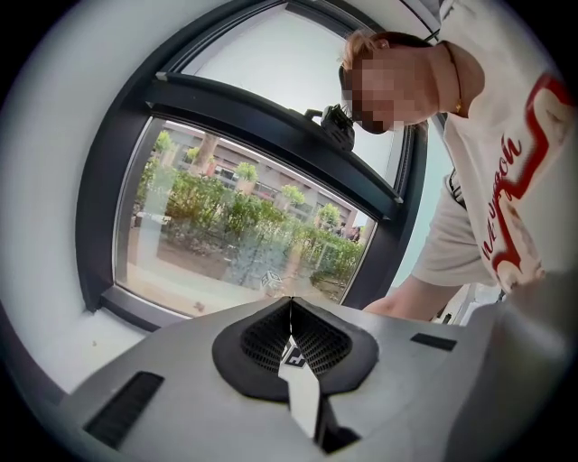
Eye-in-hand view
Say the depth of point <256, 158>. 14.1 inches
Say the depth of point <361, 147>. 15.9 inches
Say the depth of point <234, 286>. 16.5 inches
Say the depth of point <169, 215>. 12.9 inches
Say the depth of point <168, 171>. 11.9 inches
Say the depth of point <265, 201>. 15.5 inches
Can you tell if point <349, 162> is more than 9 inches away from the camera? yes
